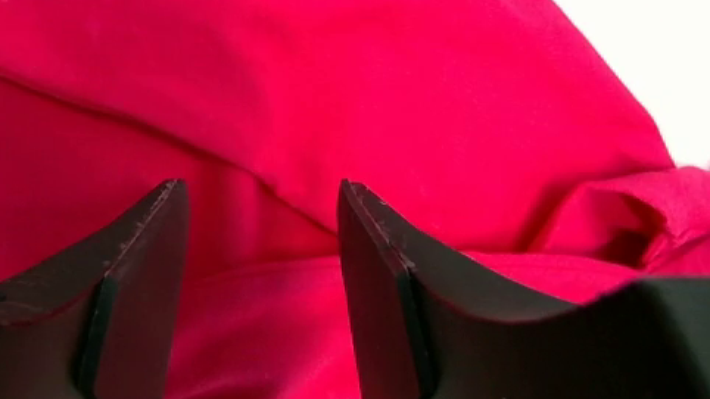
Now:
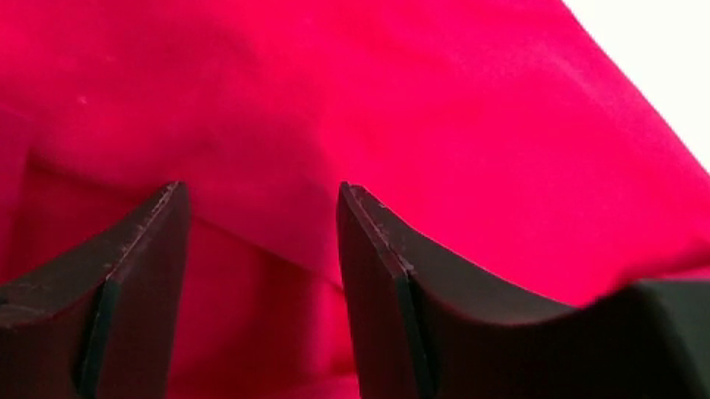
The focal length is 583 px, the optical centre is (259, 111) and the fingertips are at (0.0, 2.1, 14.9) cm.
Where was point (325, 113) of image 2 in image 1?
[246, 18]
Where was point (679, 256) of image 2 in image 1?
[599, 167]
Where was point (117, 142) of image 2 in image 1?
[37, 40]
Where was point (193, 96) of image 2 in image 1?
out of view
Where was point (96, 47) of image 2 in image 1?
out of view
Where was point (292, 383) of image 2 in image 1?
[217, 269]
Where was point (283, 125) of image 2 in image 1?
[205, 29]
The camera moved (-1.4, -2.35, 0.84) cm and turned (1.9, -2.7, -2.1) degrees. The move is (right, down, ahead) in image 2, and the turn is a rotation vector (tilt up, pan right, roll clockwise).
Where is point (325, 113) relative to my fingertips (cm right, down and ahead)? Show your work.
Match in image 1: (246, 18)
Lens distortion: small
Corrected for the turn = (246, 18) rotated by (-1.9, 2.7, 2.1) degrees = (277, 38)
Disparity in y = 38 − 113 = -75 px
Pixels from centre = 38 − 111 = -73 px
Depth = (focal length × move down − pixels from centre × move ahead) ÷ disparity = (583 × (-2.35) − (-73) × 0.84) ÷ (-75) = (-1370.05 − (-61.32)) ÷ (-75) = -1308.73 ÷ (-75) = 17.4 cm
Right of the camera = (x − centre x) × depth ÷ focal length = (325 − 259) × 17.4 ÷ 583 = 2.0 cm
Down from the camera = (y − centre y) × depth ÷ focal length = (113 − 111) × 17.4 ÷ 583 = 0.1 cm
From the fingertips = (right, down, depth) − fingertips = (2.0, 0.1, 17.4) − (0.0, 2.1, 14.9) = (2.0, -2.0, 2.5) cm
If I closed now, would that point be between the fingertips? no
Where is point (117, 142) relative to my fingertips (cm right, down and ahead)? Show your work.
Match in image 1: (37, 40)
Lens distortion: small
Corrected for the turn = (37, 40) rotated by (-1.9, 2.7, 2.1) degrees = (71, 53)
Disparity in y = 53 − 142 = -89 px
Pixels from centre = 53 − 111 = -58 px
Depth = (focal length × move down − pixels from centre × move ahead) ÷ disparity = (583 × (-2.35) − (-58) × 0.84) ÷ (-89) = (-1370.05 − (-48.72)) ÷ (-89) = -1321.33 ÷ (-89) = 14.8 cm
Right of the camera = (x − centre x) × depth ÷ focal length = (117 − 259) × 14.8 ÷ 583 = -3.6 cm
Down from the camera = (y − centre y) × depth ÷ focal length = (142 − 111) × 14.8 ÷ 583 = 0.8 cm
From the fingertips = (right, down, depth) − fingertips = (-3.6, 0.8, 14.8) − (0.0, 2.1, 14.9) = (-3.6, -1.3, -0.1) cm
If I closed now, would that point be between the fingertips? maybe
